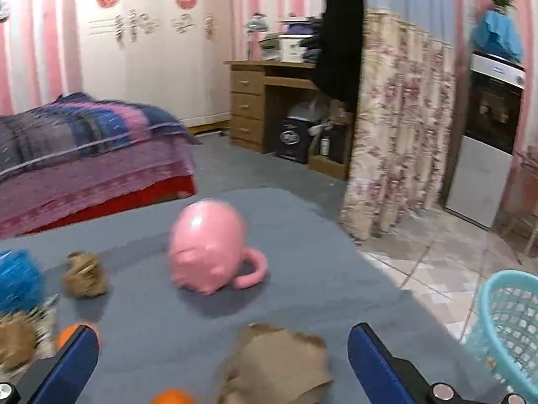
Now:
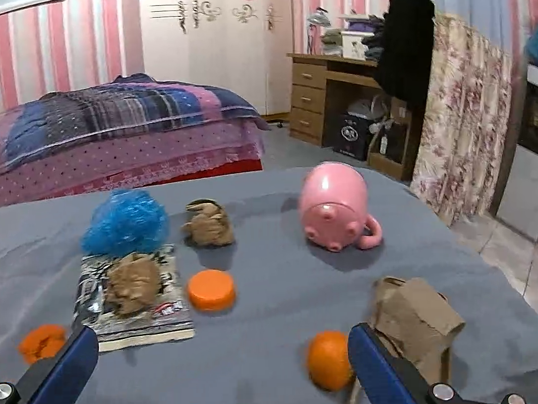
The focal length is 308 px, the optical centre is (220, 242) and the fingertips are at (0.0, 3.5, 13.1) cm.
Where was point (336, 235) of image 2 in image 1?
[204, 280]
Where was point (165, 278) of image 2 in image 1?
[40, 334]
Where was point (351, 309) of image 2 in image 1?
[208, 361]
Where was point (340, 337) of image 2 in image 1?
[182, 396]
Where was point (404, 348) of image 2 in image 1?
out of view
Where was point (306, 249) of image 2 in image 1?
[176, 295]
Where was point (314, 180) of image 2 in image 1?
[183, 223]
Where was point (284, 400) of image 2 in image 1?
out of view
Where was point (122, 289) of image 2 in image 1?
out of view
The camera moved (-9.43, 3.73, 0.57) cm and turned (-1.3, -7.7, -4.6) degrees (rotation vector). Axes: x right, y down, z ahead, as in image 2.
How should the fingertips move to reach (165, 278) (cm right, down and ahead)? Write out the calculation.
Same point in image 1: (40, 334)
Lens distortion: too large to triangulate
Estimated depth ≈ 26.5 cm
Right of the camera = (x - centre x) * depth / focal length = (165 - 220) * 26.5 / 308 = -4.7 cm
Down from the camera = (y - centre y) * depth / focal length = (278 - 242) * 26.5 / 308 = 3.1 cm
Offset = (right, down, depth) - fingertips = (-4.7, 3.1, 26.5) - (0.0, 3.5, 13.1) = (-4.7, -0.4, 13.4) cm
Would the fingertips close on that exact spot? no
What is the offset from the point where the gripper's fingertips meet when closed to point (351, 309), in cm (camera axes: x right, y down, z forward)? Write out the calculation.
Same point in image 1: (208, 361)
Lens distortion: too large to triangulate
Estimated depth ≈ 23.7 cm
Right of the camera ≈ 11.0 cm
Down from the camera ≈ 5.6 cm
Offset = (right, down, depth) - fingertips = (11.0, 5.6, 23.7) - (0.0, 3.5, 13.1) = (11.0, 2.1, 10.6) cm
Would the fingertips close on that exact spot? no
